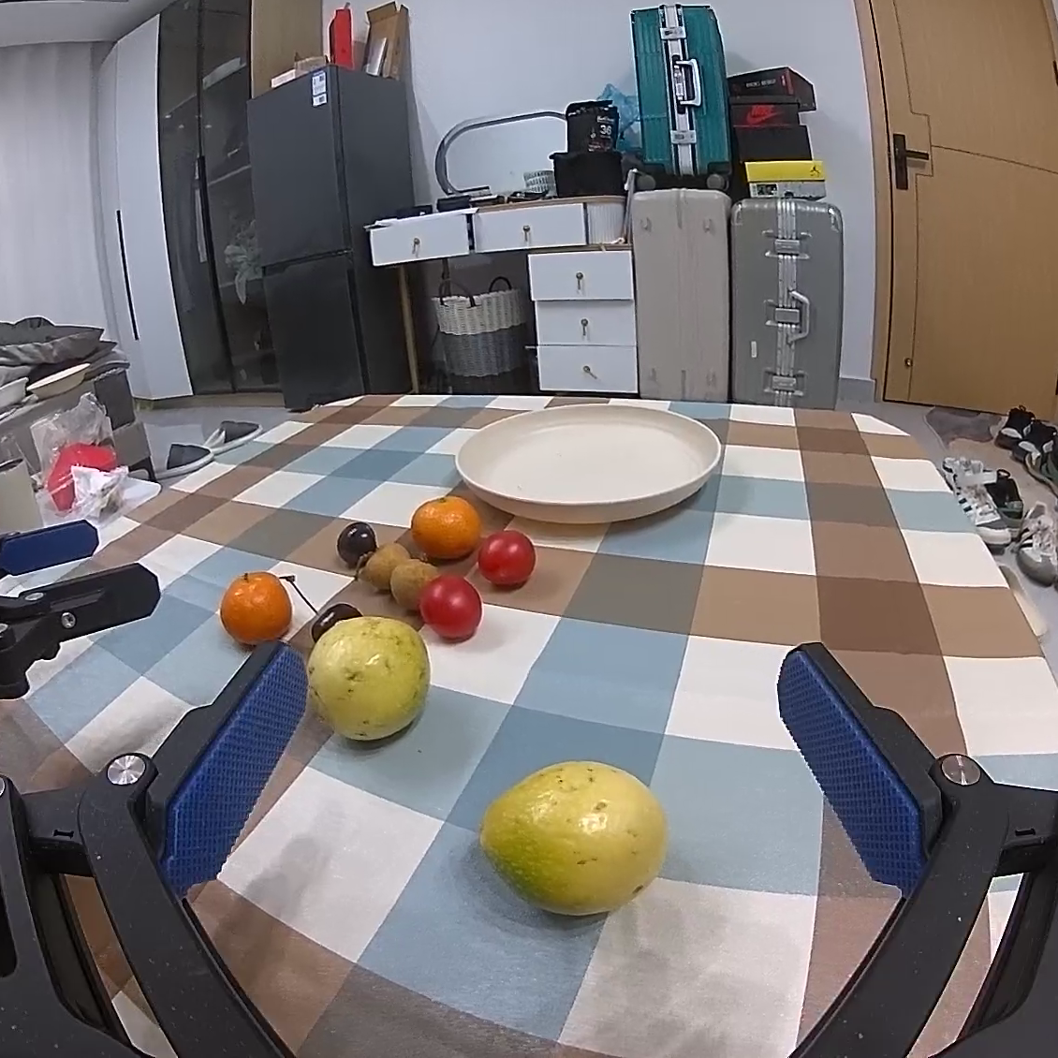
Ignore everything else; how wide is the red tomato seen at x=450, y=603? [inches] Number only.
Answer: 1.2
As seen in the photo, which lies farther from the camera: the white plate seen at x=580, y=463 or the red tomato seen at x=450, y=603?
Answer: white plate
